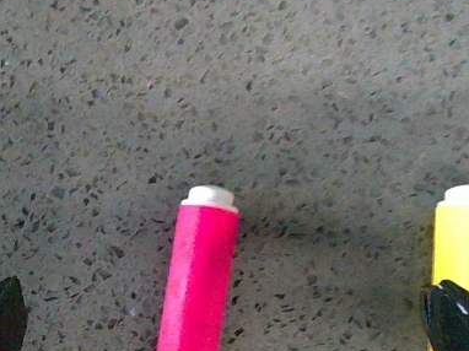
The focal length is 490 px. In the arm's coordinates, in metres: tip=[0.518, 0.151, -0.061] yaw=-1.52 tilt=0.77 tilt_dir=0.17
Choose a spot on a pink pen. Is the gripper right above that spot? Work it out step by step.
Pink pen: pixel (206, 226)
Spot straight below the gripper: (217, 294)
Error right in the picture ~ -0.002 m
Error up in the picture ~ 0.016 m
Picture right, in the arm's axes = (cos(yaw), sin(yaw)) = (cos(-1.52), sin(-1.52)) = (0.051, -0.999)
Picture up, in the arm's axes = (-sin(yaw), cos(yaw)) = (0.999, 0.051)
Move = error right * picture right + error up * picture up = -0.002 * (0.051, -0.999) + 0.016 * (0.999, 0.051) = (0.016, 0.003) m
New position = tip + move = (0.518, 0.151) + (0.016, 0.003) = (0.534, 0.154) m
Length of the move = sqrt(0.016**2 + 0.003**2) = 0.016 m
Lined up (within 0.02 m)? 0.016 < 0.02, so yes
